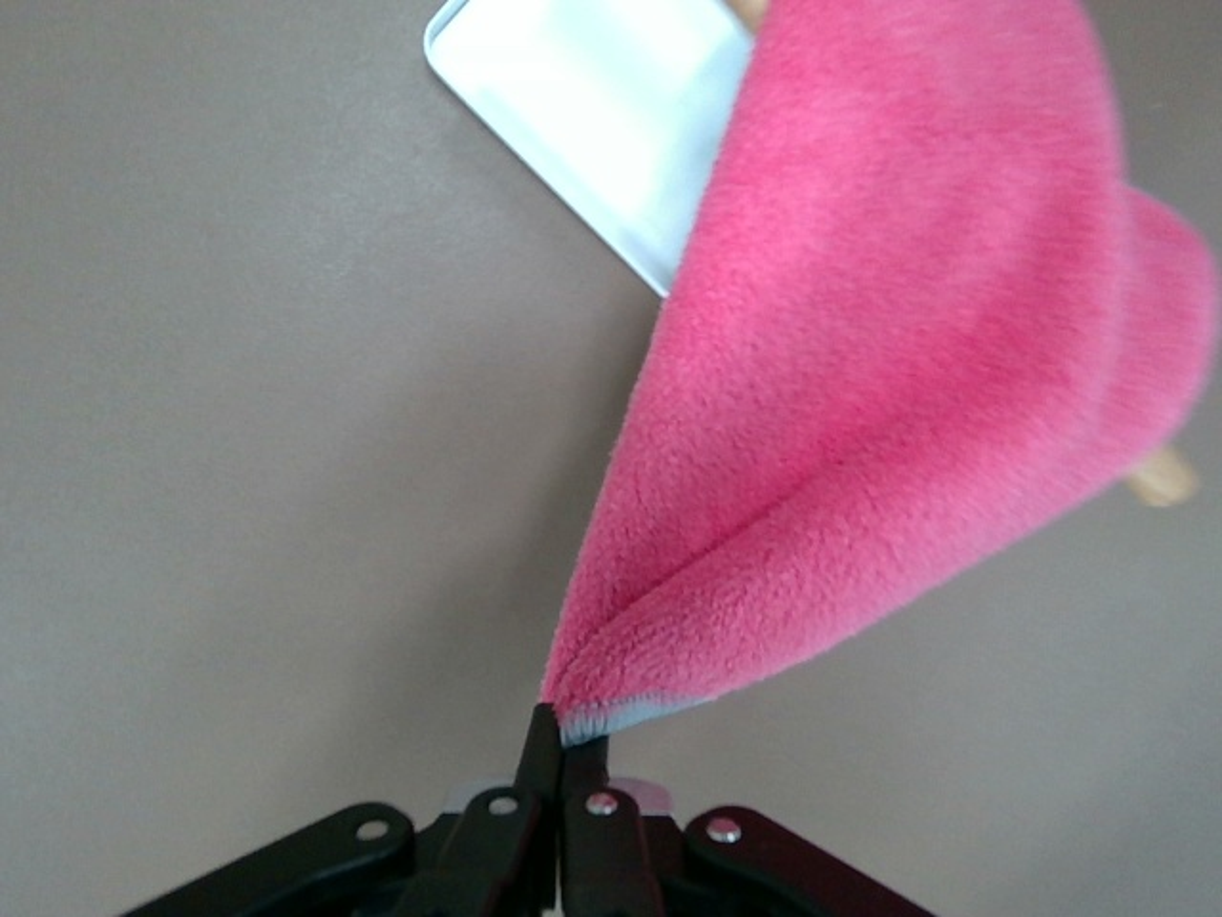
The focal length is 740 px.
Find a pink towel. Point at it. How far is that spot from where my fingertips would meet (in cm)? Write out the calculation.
Where the fingertips would meet: pixel (570, 746), depth ≈ 16.4 cm
Pink towel: pixel (930, 325), depth ≈ 19.0 cm
Ahead = object depth - fingertip depth = 19.0 - 16.4 = 2.6 cm
Right of the fingertips ≈ 9.1 cm
Down from the fingertips ≈ -9.9 cm
Distance = sqrt(ahead^2 + right^2 + down^2) = sqrt(2.6^2 + 9.1^2 + (-9.9)^2) = 13.7 cm
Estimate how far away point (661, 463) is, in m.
0.165
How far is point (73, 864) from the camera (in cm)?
27.5
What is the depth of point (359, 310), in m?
0.257
